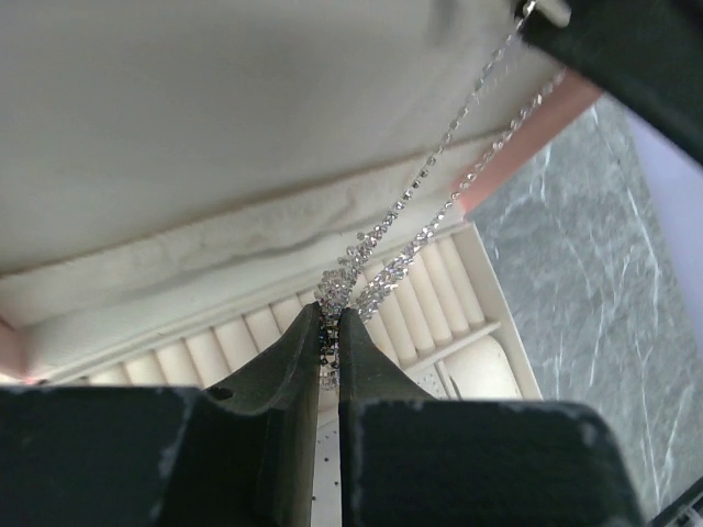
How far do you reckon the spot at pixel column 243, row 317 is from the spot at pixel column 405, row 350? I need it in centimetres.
8.8
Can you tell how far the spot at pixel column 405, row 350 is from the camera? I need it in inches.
9.1
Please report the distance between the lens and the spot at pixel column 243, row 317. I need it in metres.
0.202
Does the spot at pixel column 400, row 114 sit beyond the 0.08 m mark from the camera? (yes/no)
yes
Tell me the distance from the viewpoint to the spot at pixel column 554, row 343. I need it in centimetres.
38.2
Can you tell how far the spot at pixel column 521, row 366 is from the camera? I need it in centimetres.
25.3
